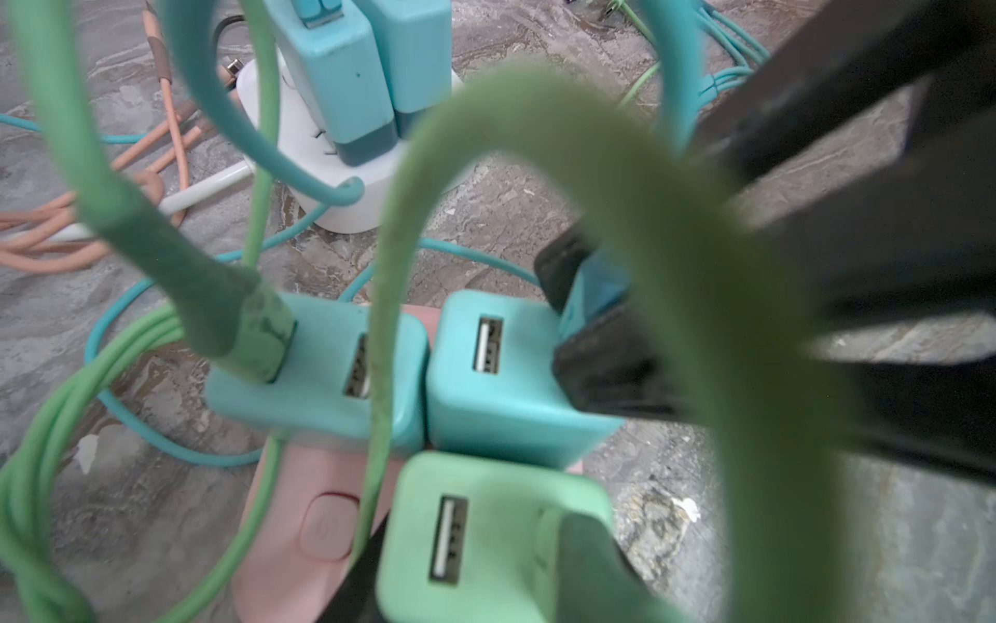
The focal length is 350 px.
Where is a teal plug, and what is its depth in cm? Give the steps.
Position in the image: (413, 24)
Endpoints: (383, 68), (451, 45)
Apparent size = √((451 - 383)² + (68 - 45)²) = 72 px
Actual size ≈ 2.7 cm
Distance from the camera = focal length × actual size / apparent size = 350 × 2.7 / 72 = 13.1 cm
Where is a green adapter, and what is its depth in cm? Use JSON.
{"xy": [468, 556], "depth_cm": 5.9}
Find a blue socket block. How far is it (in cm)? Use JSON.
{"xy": [503, 414], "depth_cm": 6.5}
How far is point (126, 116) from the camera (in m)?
0.188
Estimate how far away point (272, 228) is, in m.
0.169
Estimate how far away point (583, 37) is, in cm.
25.6
